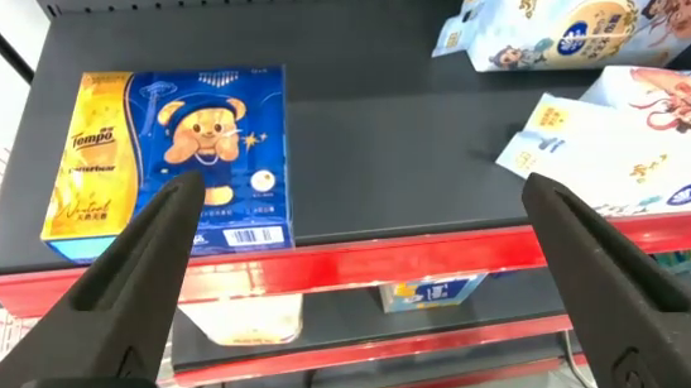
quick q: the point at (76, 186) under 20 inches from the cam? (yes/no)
Yes.

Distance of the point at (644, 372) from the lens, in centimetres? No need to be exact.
About 8 centimetres.

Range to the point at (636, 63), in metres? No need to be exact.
About 0.42 metres.

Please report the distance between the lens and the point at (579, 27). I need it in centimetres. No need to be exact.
About 38 centimetres.

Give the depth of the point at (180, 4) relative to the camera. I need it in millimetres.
About 464 millimetres.

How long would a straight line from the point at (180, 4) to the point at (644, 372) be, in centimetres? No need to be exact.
About 52 centimetres.

